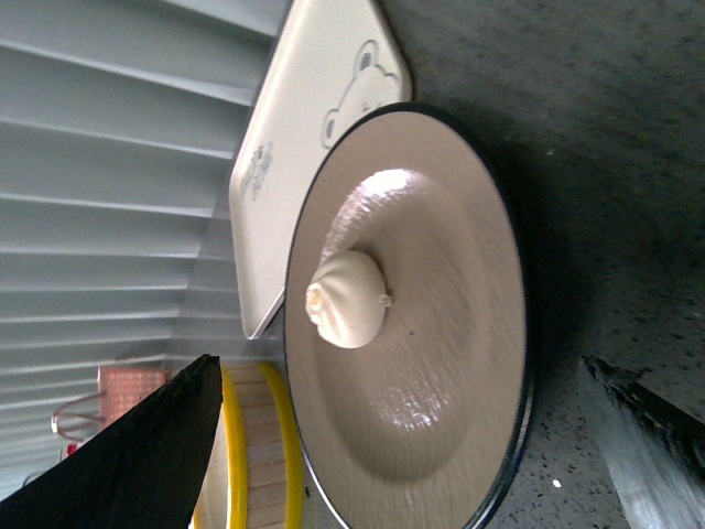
point <150, 403> depth value - 78 millimetres
point <660, 313>-point <101, 249> closer to camera - point <660, 313>
lens-to-point <132, 348> distance - 1275 millimetres
